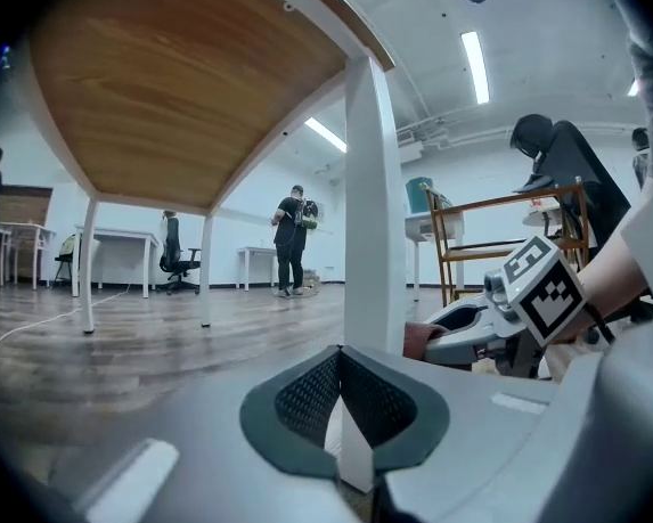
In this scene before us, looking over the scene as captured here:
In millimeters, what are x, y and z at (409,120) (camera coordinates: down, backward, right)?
(-2840, -2636, 1608)

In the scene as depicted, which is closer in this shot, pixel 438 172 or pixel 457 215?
pixel 457 215

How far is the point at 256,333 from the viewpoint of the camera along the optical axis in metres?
0.871

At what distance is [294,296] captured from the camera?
223.4 centimetres

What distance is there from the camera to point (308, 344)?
74.4 centimetres

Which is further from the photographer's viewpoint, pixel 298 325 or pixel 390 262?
pixel 298 325

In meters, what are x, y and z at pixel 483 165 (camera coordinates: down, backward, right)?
(-1.898, -2.332, 3.022)

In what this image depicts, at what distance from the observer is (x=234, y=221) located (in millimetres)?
3032

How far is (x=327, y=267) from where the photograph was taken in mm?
4717

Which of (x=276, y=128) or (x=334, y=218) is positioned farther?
(x=334, y=218)

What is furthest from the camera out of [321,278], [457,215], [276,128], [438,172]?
[321,278]

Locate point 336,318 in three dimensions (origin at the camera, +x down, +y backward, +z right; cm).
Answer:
(40.9, -119.3, 7.1)

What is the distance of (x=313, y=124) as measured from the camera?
2.448 m

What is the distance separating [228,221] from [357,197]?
341.2 cm

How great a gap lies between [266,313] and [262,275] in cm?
231.2

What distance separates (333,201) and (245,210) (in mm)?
2612

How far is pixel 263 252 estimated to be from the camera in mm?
2935

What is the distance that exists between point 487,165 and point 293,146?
4025mm

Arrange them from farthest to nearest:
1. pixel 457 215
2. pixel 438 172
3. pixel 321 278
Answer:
1. pixel 321 278
2. pixel 438 172
3. pixel 457 215

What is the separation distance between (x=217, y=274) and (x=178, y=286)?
0.751 meters

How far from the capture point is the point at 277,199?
3642mm

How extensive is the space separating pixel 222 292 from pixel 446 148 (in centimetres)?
471.9

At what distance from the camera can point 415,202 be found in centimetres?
115.7
